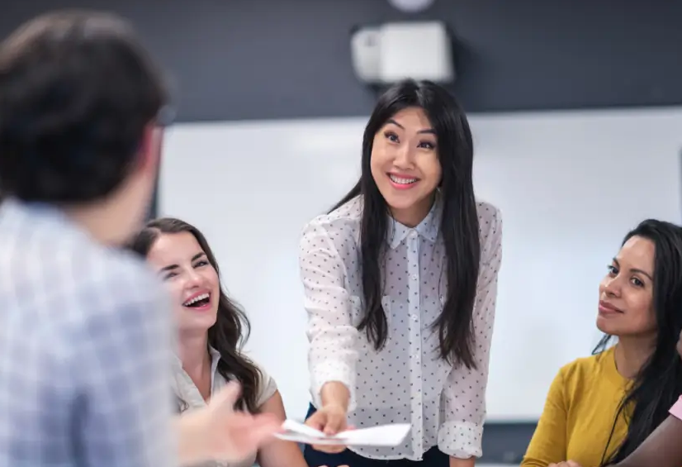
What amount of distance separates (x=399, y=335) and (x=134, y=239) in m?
0.69

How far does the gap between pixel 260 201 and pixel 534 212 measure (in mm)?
1339

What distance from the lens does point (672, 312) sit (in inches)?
106

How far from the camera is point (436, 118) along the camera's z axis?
7.98 ft

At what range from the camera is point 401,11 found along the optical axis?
510cm

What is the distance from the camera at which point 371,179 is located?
8.22ft

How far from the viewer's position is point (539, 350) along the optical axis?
15.8 ft

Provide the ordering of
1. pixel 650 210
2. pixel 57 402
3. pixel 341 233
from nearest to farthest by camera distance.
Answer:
pixel 57 402, pixel 341 233, pixel 650 210

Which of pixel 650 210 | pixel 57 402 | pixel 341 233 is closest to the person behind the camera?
pixel 57 402

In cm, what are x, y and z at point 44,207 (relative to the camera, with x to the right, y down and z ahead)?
(-27, -2, 94)

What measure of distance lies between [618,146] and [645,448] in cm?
302

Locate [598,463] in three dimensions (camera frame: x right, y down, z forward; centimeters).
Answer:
(65, 58, 256)

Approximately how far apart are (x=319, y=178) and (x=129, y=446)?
417 centimetres

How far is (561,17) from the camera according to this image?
5017 mm

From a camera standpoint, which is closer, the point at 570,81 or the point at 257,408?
the point at 257,408

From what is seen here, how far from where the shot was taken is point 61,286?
88 cm

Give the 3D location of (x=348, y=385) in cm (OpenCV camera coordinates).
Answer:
(1, 31, 208)

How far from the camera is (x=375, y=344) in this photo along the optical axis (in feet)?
8.13

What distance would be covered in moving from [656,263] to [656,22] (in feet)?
8.49

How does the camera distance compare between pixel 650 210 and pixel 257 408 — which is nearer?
pixel 257 408

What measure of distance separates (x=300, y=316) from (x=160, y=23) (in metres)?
1.69

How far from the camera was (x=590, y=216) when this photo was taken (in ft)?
15.9

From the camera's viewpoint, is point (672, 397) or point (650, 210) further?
point (650, 210)
